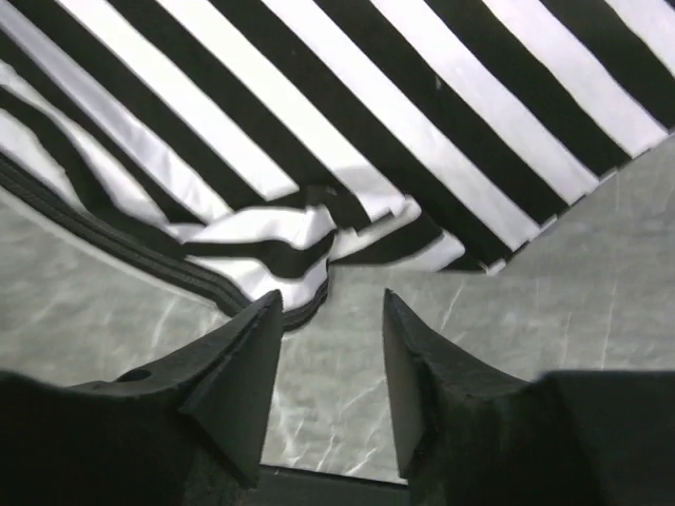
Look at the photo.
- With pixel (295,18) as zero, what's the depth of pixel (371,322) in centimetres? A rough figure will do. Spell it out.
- four centimetres
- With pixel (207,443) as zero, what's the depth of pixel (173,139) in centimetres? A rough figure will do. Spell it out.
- seventeen centimetres
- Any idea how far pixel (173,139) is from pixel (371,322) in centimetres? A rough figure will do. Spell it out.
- sixteen centimetres
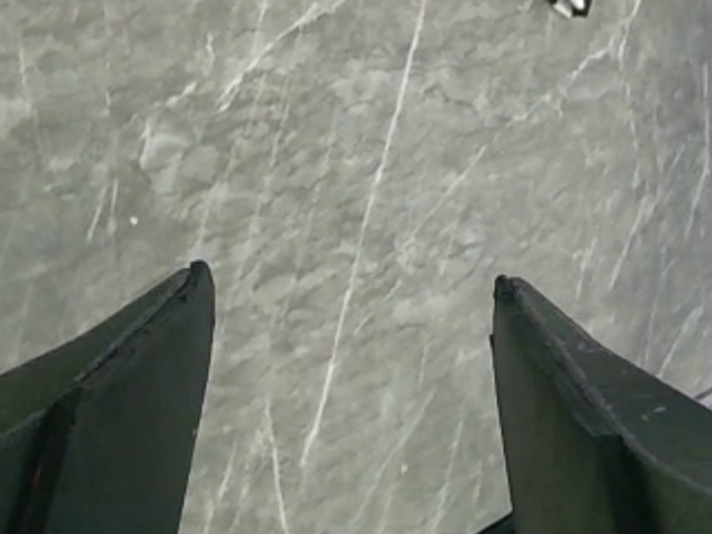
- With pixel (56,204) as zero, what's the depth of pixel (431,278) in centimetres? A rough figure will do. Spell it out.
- seventeen centimetres
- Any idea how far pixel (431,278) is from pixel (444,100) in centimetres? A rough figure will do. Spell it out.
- eleven centimetres
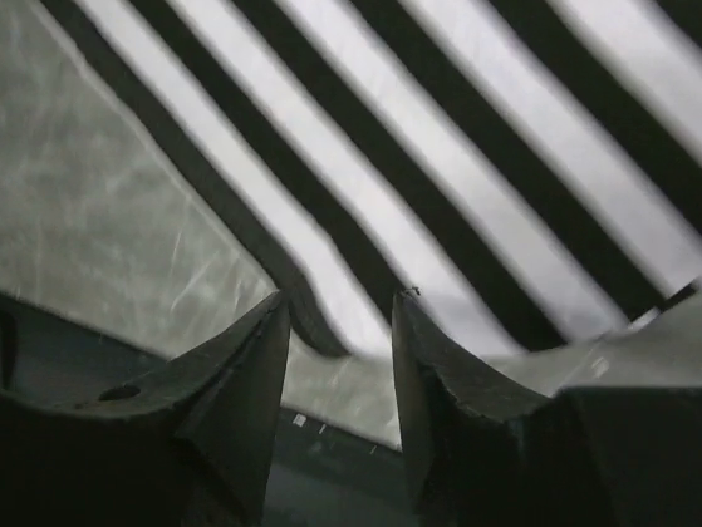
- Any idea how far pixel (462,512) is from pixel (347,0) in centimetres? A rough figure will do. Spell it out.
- twenty centimetres
